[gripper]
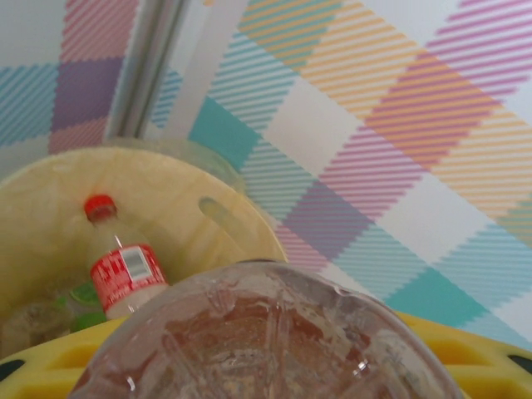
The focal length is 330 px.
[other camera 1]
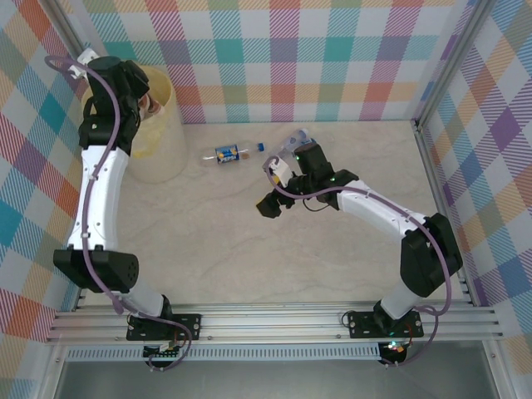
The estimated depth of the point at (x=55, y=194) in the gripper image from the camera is 31.6 centimetres.
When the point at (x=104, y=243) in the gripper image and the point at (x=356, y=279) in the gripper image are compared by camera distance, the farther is the point at (x=356, y=279) in the gripper image.
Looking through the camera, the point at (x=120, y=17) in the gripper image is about 33.8 centimetres away.
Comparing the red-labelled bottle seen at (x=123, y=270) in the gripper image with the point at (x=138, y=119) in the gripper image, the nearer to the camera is the red-labelled bottle seen at (x=123, y=270) in the gripper image.
